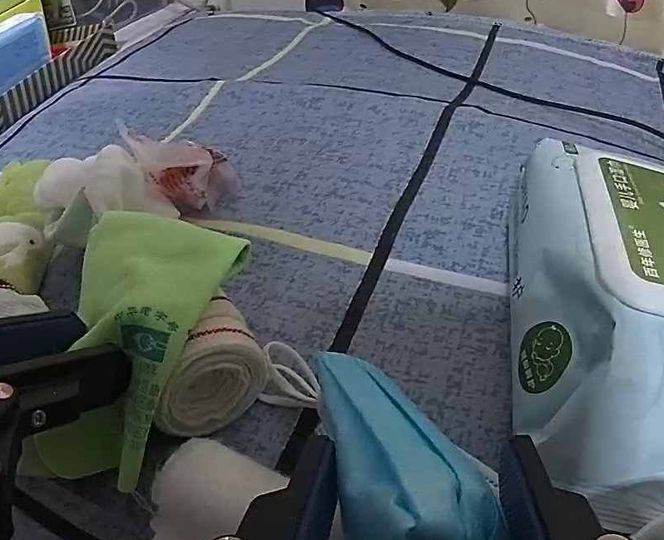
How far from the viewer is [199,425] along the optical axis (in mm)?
162

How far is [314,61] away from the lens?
1.308 feet

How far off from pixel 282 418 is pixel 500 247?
0.126 metres

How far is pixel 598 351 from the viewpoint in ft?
0.390

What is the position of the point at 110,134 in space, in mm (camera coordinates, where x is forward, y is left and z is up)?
(335, 161, 99)

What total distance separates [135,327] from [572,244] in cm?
13.2

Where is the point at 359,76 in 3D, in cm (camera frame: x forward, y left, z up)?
(37.2, -1.7, 14.8)

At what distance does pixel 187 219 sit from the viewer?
25.6cm

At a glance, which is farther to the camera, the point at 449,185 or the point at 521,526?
the point at 449,185

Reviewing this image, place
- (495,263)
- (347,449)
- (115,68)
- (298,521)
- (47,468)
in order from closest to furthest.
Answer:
(298,521), (347,449), (47,468), (495,263), (115,68)

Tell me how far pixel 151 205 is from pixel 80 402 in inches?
4.84

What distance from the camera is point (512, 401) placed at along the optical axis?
6.27 inches

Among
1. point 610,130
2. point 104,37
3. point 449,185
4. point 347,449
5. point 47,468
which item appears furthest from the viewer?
point 104,37

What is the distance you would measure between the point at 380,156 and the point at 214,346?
0.569 feet

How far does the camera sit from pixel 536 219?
0.574 feet

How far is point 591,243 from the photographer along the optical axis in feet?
0.447

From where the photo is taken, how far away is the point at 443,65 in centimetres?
38.8

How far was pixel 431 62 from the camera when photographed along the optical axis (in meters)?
0.390

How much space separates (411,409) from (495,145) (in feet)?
0.710

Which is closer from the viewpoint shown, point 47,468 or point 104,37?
point 47,468

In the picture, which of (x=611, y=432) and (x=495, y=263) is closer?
(x=611, y=432)

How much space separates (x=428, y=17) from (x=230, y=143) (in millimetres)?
282

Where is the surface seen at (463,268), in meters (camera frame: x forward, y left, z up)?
(0.219, -0.057, 0.001)
